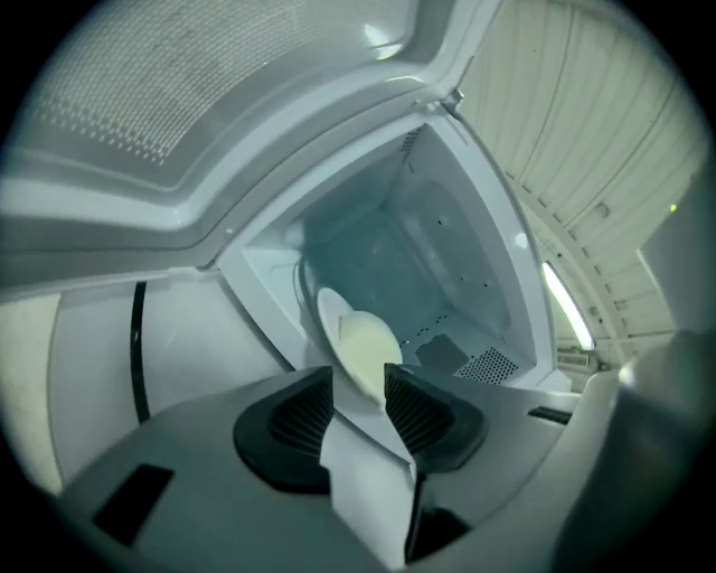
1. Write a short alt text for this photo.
A gripper with black fingertips reaches toward an open, microwave-like appliance with pale rounded objects at its opening.
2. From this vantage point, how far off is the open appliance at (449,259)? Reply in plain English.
The camera is separated from the open appliance at (449,259) by 0.246 m.
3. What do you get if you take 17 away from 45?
Taking 17 away from 45 leaves 28.
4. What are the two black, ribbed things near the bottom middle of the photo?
They are the fingertips of a gripper.
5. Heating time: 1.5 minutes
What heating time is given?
1.5 minutes
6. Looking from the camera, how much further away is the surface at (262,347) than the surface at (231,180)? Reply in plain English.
Behind the surface at (231,180), at a greater camera distance, sits the surface at (262,347), by 0.075 m.
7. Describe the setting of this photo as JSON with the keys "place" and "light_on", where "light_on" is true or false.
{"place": "indoors", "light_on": true}
